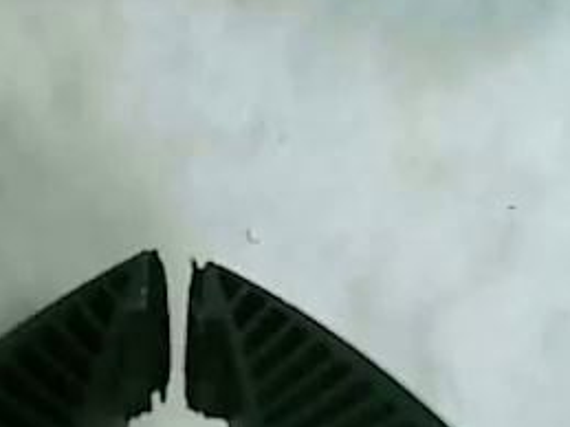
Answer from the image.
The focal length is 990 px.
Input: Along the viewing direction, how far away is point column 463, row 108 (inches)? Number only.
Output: 6.0
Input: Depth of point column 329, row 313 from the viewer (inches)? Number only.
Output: 5.9
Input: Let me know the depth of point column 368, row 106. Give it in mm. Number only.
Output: 149
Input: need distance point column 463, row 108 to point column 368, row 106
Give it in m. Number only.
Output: 0.015
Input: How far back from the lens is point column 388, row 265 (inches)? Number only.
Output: 5.9
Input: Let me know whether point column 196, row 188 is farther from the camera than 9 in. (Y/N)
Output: N
